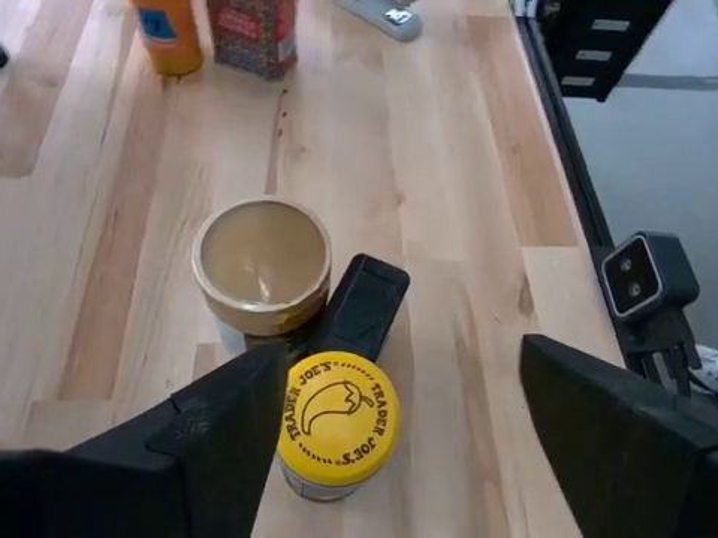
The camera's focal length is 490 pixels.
Robot, how far forward along the tool axis is the yellow-lidded jar located at 337,422 from your fingertips in cm? -> Around 5 centimeters
need the TCP aimed at the yellow-lidded jar located at 337,422, camera frame up or down? -> Down
how far is the yellow-lidded jar located at 337,422 off the gripper centerline, left or right in cm? -> Left 2 centimeters
